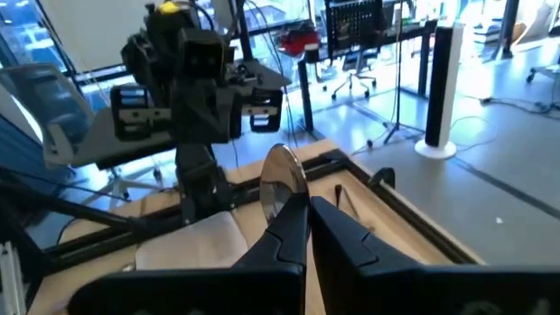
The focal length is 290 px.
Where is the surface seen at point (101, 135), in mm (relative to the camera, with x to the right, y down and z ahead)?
(-678, -82, 1116)

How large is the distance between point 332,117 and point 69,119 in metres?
2.310

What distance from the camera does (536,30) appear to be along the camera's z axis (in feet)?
12.327

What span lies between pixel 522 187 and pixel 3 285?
2.382 m

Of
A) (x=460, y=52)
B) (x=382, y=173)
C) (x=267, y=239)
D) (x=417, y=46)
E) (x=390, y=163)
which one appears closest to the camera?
(x=267, y=239)

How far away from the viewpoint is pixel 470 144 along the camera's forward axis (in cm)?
227.5

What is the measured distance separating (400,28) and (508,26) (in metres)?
2.412

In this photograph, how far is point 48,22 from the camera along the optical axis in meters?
2.458

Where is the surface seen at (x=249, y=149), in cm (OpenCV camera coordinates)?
(-28.9, -7.8, 281.4)

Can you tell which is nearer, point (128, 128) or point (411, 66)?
point (128, 128)

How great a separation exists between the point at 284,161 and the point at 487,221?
1.924m

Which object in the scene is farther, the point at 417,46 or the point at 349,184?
the point at 417,46

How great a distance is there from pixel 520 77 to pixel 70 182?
4835 mm

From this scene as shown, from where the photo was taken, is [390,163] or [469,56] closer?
[390,163]

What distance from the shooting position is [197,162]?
0.626 metres

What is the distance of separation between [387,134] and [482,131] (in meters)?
0.765

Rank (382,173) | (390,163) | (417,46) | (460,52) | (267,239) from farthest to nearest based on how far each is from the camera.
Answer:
(417,46) → (390,163) → (460,52) → (382,173) → (267,239)

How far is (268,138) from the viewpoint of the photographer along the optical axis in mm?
2952

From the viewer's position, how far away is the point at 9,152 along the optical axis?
7.838 feet

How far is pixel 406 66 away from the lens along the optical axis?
142.92 inches

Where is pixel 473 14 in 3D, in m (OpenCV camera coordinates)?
(2.632, -1.941, 3.862)

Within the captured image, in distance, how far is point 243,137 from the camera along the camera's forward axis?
3.072m

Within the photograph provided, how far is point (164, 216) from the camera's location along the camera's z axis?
0.715 m
